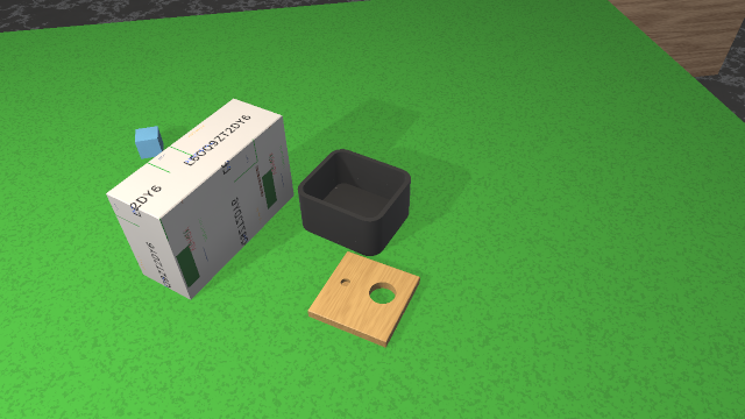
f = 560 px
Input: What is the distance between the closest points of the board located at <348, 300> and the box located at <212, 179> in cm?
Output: About 8.8 cm.
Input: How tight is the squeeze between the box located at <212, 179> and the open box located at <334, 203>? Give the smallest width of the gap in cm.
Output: About 2.6 cm.
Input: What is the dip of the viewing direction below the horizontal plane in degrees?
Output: About 44°.
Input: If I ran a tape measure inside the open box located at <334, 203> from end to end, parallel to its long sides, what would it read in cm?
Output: About 7.6 cm.
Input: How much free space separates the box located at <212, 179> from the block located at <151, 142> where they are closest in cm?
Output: About 10.5 cm.
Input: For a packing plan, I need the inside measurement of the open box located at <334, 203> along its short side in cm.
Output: About 6.6 cm.
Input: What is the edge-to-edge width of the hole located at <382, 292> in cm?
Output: About 2.2 cm.
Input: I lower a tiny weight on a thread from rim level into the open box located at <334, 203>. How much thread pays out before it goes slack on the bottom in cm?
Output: About 4.0 cm.
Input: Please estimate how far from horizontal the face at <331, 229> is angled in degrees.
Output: About 90°.
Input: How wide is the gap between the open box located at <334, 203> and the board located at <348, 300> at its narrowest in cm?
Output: About 0.8 cm.
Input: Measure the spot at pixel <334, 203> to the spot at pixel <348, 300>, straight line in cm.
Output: About 11.9 cm.
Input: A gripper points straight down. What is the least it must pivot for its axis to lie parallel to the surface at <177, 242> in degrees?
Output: About 0°.
